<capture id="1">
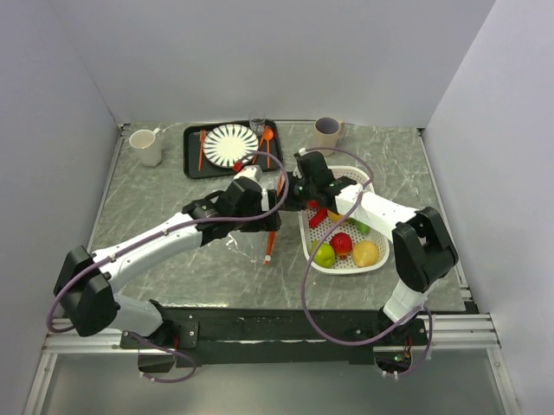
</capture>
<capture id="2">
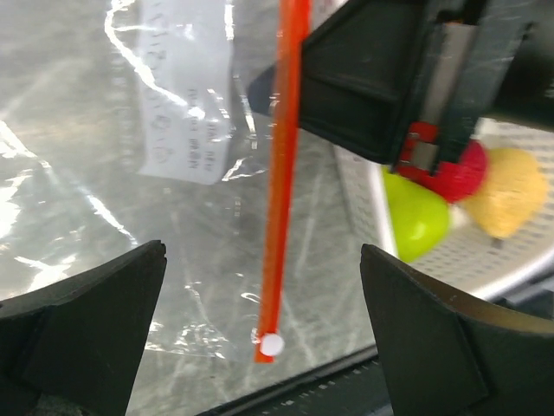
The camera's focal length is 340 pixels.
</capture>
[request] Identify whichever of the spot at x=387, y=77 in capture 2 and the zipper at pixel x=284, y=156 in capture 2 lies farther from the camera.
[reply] The zipper at pixel x=284, y=156 in capture 2.
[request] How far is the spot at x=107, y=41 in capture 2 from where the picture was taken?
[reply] 242 mm.
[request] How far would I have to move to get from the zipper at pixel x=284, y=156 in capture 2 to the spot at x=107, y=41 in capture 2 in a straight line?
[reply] 180 mm.
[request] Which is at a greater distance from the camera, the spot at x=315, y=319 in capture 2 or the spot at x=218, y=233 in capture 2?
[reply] The spot at x=315, y=319 in capture 2.
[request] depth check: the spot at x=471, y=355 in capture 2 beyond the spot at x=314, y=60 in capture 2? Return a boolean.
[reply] False
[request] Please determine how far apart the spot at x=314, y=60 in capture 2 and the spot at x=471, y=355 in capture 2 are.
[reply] 122 mm.
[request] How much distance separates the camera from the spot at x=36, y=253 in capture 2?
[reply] 246 mm.
